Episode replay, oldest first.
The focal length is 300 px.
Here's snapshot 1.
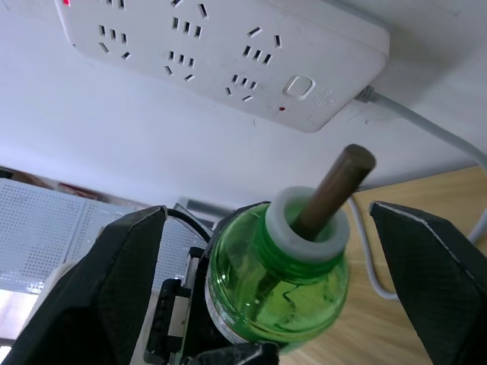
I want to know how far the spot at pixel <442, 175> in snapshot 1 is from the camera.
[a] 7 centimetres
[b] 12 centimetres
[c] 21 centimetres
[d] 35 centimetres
d
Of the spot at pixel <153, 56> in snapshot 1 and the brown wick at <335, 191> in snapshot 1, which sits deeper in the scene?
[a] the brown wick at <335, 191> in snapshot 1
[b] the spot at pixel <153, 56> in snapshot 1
b
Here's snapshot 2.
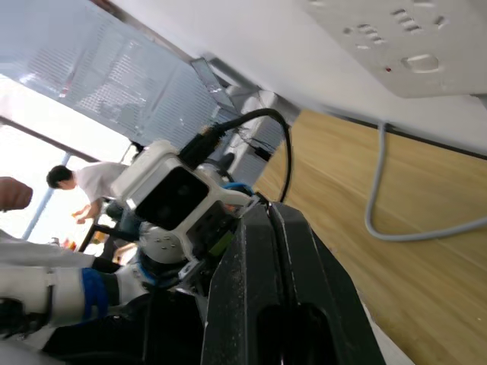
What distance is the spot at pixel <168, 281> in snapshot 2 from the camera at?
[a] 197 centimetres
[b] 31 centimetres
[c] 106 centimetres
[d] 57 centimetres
b
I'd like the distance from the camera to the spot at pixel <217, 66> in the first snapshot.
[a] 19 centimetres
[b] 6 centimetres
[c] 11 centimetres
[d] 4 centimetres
a
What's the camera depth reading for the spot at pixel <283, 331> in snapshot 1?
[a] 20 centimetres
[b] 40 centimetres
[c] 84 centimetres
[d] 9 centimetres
d
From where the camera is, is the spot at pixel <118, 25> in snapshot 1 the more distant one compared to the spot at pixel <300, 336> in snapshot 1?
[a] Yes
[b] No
a
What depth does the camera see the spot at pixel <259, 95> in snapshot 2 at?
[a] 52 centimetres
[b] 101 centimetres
b
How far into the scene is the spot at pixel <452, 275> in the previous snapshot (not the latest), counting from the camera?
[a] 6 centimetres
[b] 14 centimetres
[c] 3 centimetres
a
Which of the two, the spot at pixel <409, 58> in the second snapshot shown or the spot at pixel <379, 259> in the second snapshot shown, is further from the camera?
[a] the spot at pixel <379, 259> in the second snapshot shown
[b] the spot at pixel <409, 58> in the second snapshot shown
a
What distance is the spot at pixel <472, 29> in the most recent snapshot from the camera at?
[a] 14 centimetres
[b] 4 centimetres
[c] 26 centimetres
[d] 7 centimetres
a
